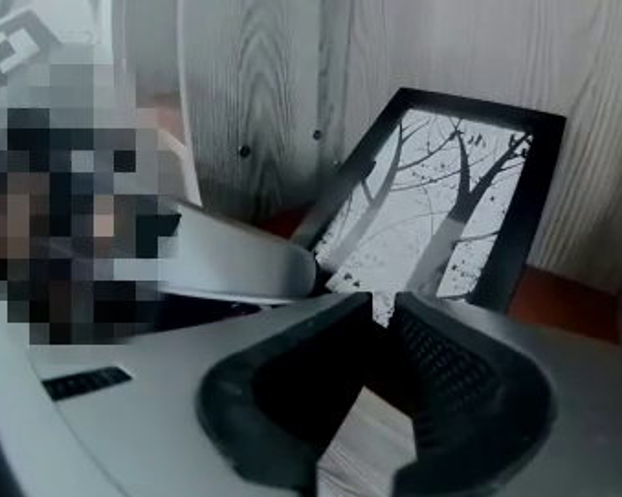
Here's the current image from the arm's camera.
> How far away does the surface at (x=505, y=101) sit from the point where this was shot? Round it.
0.12 m
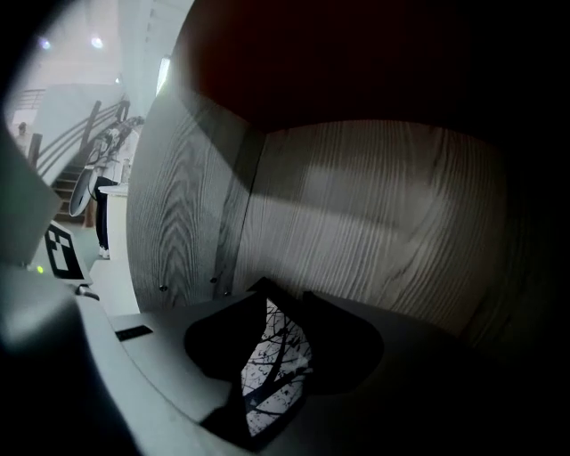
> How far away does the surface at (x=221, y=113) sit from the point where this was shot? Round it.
0.11 m
